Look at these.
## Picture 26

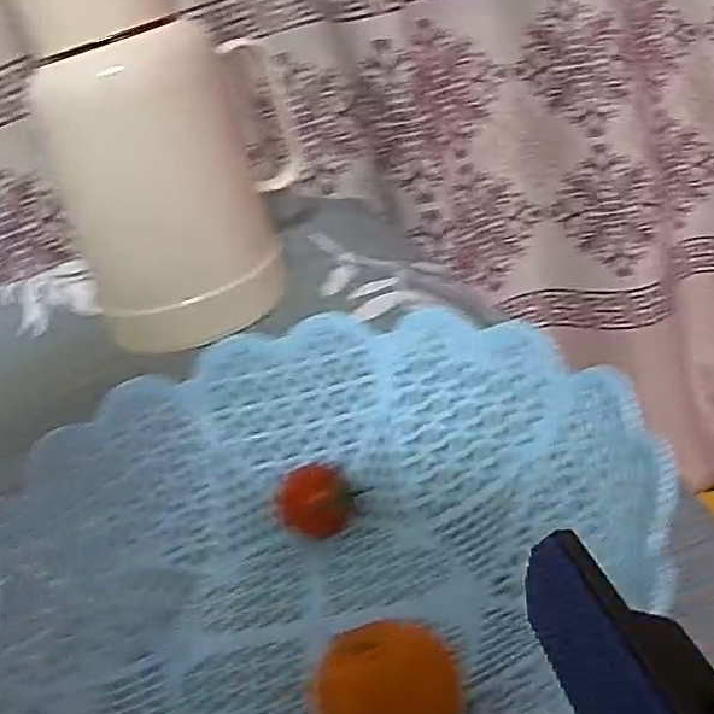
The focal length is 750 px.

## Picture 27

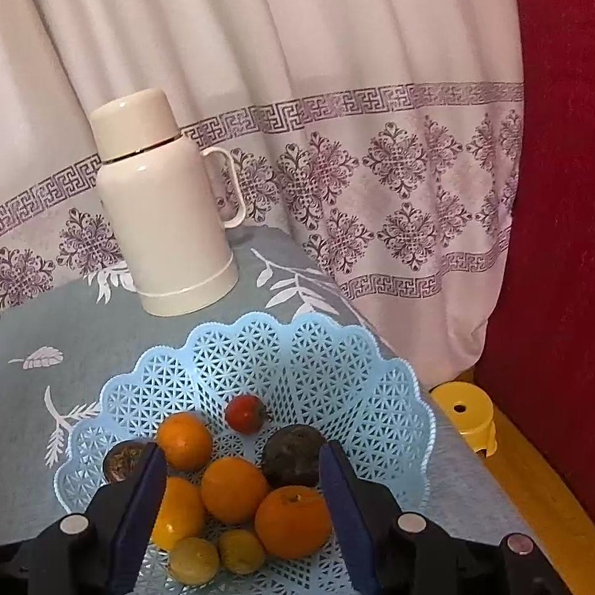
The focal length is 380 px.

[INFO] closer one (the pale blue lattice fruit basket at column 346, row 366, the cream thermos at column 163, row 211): the pale blue lattice fruit basket
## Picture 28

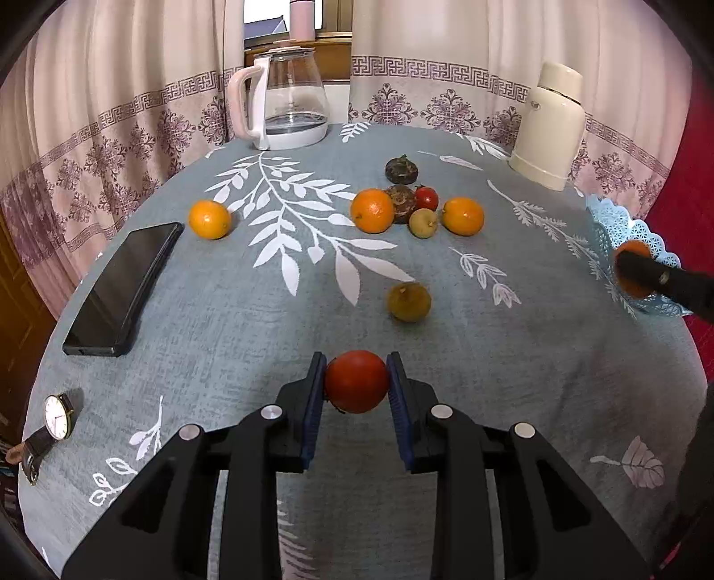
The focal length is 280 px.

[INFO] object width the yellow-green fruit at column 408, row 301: 3 cm
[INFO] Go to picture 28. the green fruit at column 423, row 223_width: 3 cm
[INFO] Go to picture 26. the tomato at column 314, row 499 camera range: 25 cm
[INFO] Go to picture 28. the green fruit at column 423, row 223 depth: 23 cm
